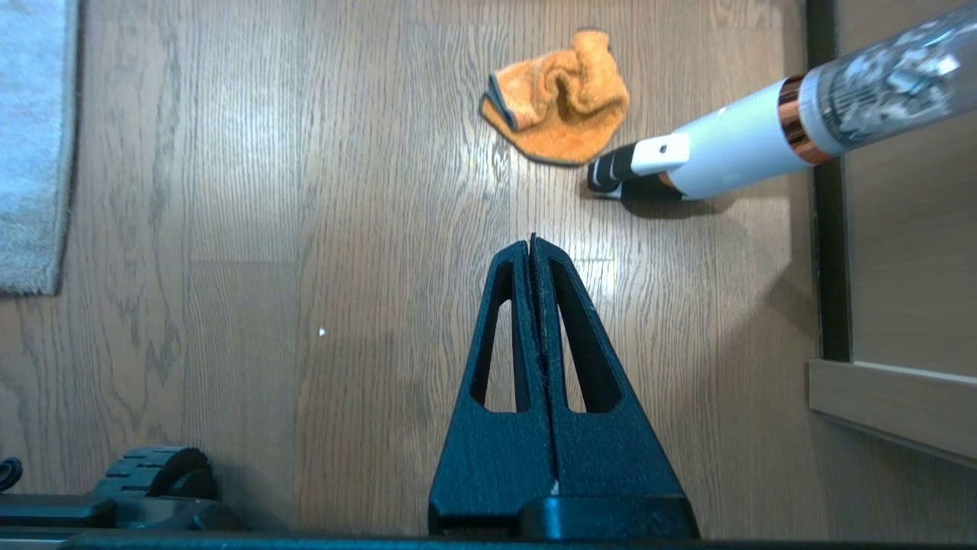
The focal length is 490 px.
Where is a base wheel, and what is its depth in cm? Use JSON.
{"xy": [153, 470], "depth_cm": 46.2}
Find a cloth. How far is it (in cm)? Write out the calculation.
Position in the image: (561, 99)
Edges: (503, 135), (622, 77)
Size in pixels = √((622 − 503)² + (135 − 77)²) = 132 px
Real size ≈ 15.0 cm
Depth = focal length × real size ÷ size in pixels = 490 × 15.0 ÷ 132 = 55.7 cm
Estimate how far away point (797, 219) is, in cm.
61.4
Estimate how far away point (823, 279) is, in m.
0.594
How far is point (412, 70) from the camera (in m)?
0.608
